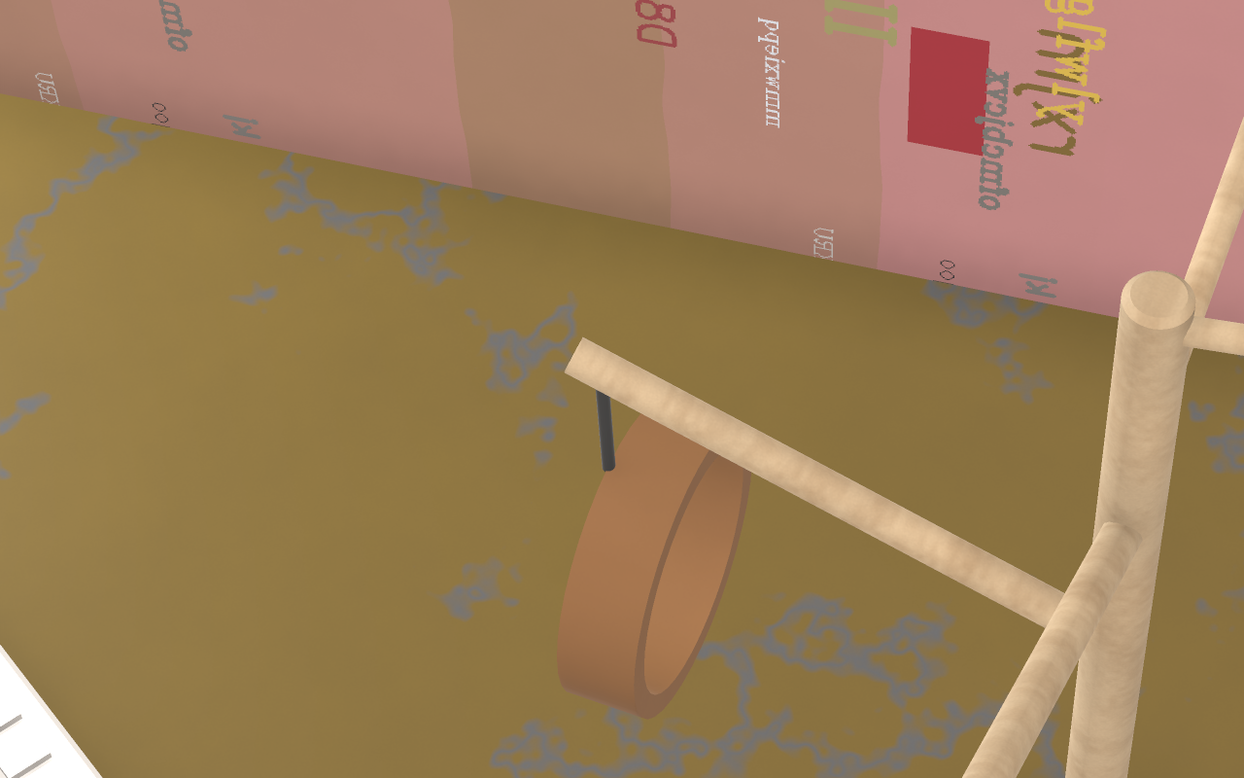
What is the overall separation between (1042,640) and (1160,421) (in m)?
0.062

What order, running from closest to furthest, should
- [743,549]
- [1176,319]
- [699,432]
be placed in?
1. [1176,319]
2. [699,432]
3. [743,549]

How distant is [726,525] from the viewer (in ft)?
3.510

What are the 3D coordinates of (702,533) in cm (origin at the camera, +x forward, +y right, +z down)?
(107.3, 2.4, 4.4)

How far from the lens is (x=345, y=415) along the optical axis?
1267mm

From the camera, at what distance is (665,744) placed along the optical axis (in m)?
1.182

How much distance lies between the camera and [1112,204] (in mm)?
1228

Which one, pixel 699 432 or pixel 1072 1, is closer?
pixel 699 432

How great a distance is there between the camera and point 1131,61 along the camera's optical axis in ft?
3.829

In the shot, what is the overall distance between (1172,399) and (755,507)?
0.383 m

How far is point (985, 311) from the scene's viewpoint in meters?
1.282

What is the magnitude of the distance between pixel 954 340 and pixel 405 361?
0.652 feet

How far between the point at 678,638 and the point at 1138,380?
24.7cm

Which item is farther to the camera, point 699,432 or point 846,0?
point 846,0

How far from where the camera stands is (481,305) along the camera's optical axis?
129.4cm

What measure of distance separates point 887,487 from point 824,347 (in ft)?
0.213

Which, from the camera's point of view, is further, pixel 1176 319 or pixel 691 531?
pixel 691 531

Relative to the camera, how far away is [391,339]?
1286 mm

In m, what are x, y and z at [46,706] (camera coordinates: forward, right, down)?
(1.187, -0.193, 0.107)

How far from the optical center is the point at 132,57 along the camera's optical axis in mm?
1322

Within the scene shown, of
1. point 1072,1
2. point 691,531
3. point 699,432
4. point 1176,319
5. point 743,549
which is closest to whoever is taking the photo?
point 1176,319

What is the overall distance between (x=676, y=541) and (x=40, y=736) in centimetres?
24.4

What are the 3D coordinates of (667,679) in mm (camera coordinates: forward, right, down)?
(1052, 13, 86)
